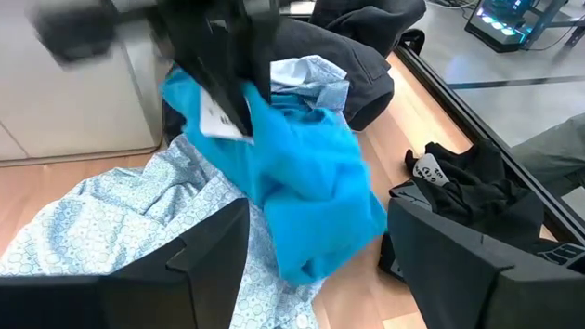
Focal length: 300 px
1. What's the 3D distance the surface at (x=312, y=96) to the surface at (x=113, y=241) in millimeters?
205 mm.
2. how far away is the surface at (x=455, y=165) from the camera in this shot
I need it in millimeters.
380 mm.
3. What's the as-the-crow-flies distance from the surface at (x=513, y=158) to the surface at (x=439, y=36) in millimeters?
2706 mm.
4. Where along the depth axis is the surface at (x=113, y=241), counting from the camera in millimeters?
224 mm.
5. Which has the larger distance to the camera, the surface at (x=513, y=158) or the surface at (x=277, y=319)?
The surface at (x=513, y=158).
6. What's the camera depth reading for the surface at (x=439, y=36) in millimeters?
2664 mm.
7. Quick one: depth of the surface at (x=476, y=314) in millimeters?
64 mm.
8. Between the surface at (x=277, y=319) and the surface at (x=476, y=314), how far is it in millimeters?
198 mm.
